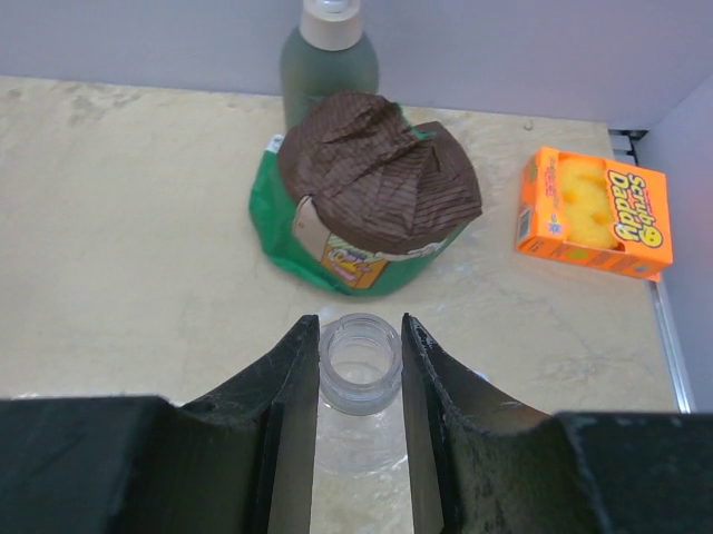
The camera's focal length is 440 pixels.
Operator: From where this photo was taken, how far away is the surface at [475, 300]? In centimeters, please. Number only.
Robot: 41.7
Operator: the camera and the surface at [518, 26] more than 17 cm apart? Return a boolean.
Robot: True
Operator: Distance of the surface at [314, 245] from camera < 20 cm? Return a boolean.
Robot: False
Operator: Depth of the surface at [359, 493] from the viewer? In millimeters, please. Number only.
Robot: 347
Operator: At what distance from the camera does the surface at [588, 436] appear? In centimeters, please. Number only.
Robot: 3.2
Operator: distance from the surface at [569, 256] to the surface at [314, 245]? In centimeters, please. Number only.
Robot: 25.4
